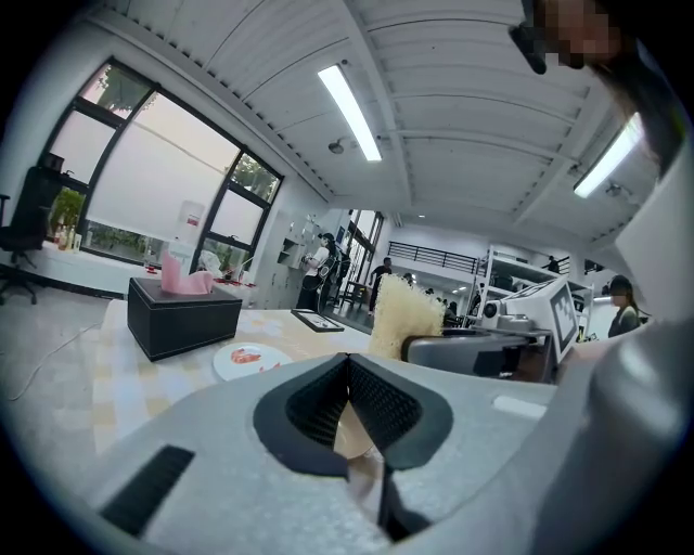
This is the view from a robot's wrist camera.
Can the camera see the scrubber right now? (Y/N) Y
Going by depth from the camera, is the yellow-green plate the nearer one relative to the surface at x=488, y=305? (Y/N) not found
